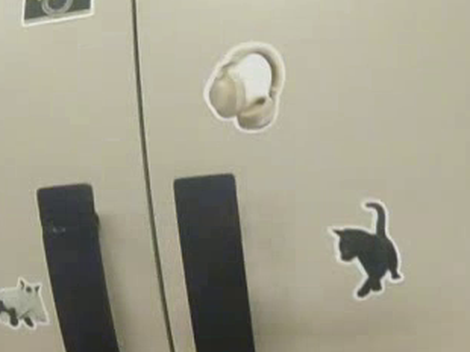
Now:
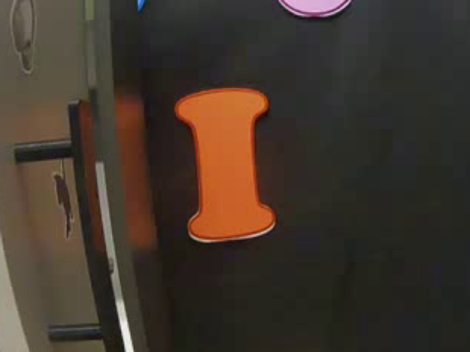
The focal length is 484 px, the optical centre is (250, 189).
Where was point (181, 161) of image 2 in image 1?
hidden
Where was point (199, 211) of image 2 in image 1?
hidden
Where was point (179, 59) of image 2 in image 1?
hidden
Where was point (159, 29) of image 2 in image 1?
hidden
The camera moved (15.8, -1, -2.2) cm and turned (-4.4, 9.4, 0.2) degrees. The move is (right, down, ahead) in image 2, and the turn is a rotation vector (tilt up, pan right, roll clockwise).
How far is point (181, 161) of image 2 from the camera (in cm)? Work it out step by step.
In image 1: hidden, so can't triangulate
Depth by eye: about 65.2 cm
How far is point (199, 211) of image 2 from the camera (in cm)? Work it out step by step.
In image 1: hidden, so can't triangulate
Depth by eye: about 67.0 cm
